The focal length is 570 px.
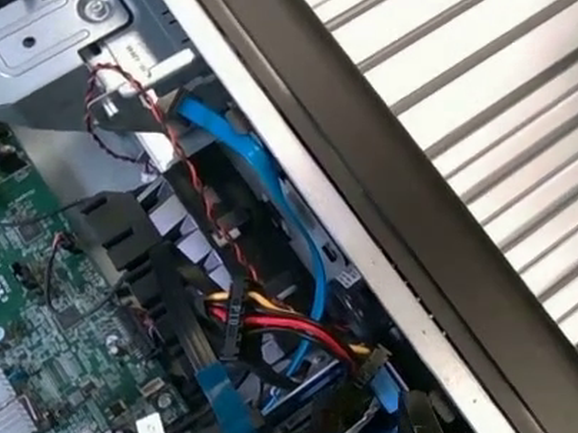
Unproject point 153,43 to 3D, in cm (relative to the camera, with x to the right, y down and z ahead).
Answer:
(-6.7, -8.6, 29.3)

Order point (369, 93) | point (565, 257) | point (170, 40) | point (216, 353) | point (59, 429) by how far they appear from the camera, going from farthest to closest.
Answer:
point (565, 257)
point (59, 429)
point (170, 40)
point (369, 93)
point (216, 353)

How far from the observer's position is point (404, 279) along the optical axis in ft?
0.624

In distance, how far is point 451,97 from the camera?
0.404m

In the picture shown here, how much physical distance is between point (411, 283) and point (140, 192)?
0.147 metres

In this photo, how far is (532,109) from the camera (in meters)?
0.403

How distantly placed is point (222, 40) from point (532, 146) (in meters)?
0.268

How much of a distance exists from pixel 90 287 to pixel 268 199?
0.144m

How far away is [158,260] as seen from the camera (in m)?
0.195

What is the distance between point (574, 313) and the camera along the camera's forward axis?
35.9 cm

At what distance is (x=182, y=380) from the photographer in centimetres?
32.7

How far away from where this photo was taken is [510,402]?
0.177 metres

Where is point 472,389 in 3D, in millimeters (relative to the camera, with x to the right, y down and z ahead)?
(61, 57, 178)

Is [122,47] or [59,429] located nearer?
[122,47]

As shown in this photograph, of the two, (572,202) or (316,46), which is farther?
(572,202)

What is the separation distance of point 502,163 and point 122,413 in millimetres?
296

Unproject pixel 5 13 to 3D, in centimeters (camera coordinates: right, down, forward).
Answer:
(-14.1, -10.1, 29.7)

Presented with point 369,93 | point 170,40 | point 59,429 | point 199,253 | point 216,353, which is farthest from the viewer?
point 59,429

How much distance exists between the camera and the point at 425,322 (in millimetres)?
184

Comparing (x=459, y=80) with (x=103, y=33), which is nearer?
(x=103, y=33)

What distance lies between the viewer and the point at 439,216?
0.193 metres

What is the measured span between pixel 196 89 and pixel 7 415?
0.688 feet

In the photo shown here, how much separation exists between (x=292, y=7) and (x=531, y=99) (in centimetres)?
25.7
